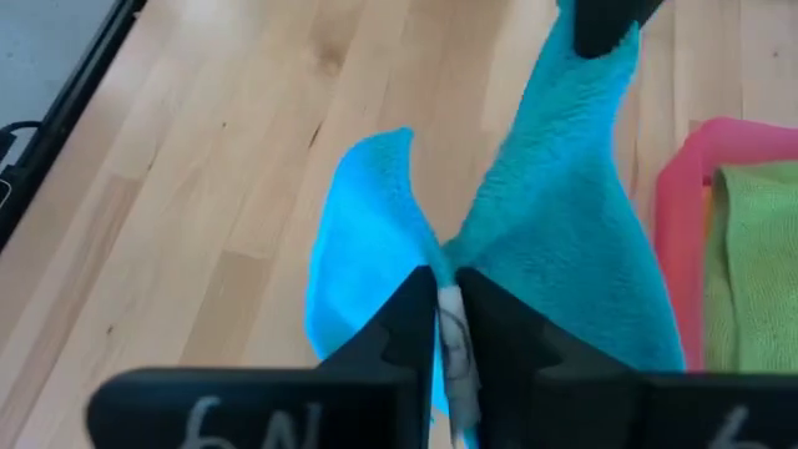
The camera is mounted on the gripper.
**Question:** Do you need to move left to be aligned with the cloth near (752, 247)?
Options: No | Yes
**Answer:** No

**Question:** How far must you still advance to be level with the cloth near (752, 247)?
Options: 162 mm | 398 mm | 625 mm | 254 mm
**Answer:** 162 mm

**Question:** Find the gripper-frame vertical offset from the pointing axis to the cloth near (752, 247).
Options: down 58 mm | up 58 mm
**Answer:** down 58 mm

